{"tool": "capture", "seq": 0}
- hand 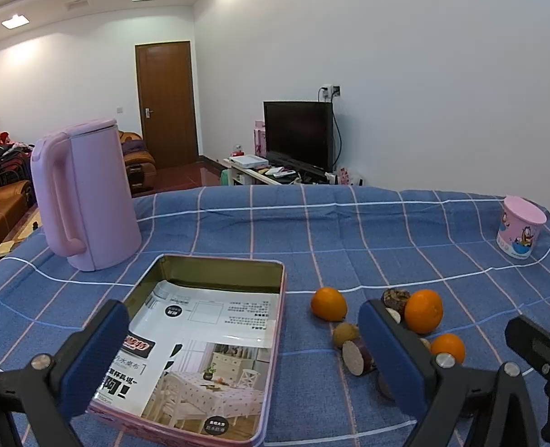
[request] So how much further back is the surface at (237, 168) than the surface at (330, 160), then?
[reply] Around 584 millimeters.
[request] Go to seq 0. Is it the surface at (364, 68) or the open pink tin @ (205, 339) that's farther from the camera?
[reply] The surface at (364, 68).
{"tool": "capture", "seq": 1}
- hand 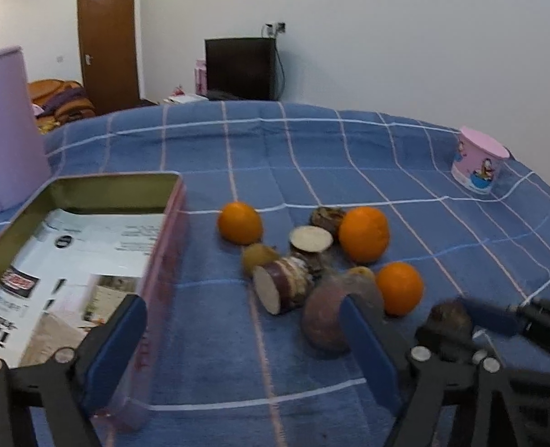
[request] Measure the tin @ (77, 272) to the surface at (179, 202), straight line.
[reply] Around 104 millimeters.
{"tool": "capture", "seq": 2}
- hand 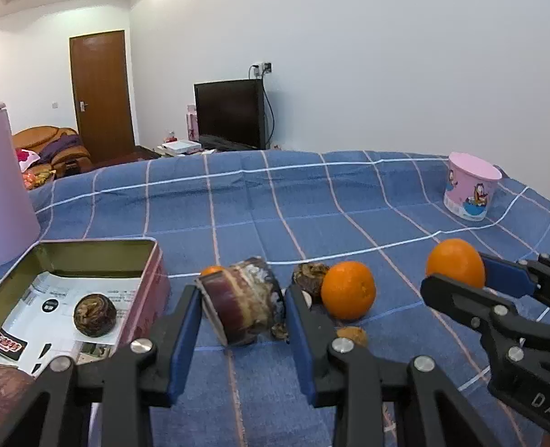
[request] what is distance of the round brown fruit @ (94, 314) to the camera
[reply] Around 171 millimeters.
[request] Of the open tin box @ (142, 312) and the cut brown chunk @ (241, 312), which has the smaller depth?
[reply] The cut brown chunk.
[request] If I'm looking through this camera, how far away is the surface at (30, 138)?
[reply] Around 2357 millimeters.
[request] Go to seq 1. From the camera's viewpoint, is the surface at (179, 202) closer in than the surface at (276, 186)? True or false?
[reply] True.
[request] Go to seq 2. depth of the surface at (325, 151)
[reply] Around 1462 millimeters.
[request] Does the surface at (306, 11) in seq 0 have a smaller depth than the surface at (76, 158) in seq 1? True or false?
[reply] False.
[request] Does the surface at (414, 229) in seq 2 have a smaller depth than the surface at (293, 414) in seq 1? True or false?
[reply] False.
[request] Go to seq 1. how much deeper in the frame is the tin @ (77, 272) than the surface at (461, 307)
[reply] Around 36 millimeters.
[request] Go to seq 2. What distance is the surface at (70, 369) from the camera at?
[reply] Around 55 millimeters.
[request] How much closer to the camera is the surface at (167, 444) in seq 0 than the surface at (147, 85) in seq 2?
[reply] 2902 millimeters.
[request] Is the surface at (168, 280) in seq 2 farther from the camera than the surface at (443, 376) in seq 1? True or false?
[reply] True.
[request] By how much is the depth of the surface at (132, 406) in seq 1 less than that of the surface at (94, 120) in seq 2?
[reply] 3134 millimeters.
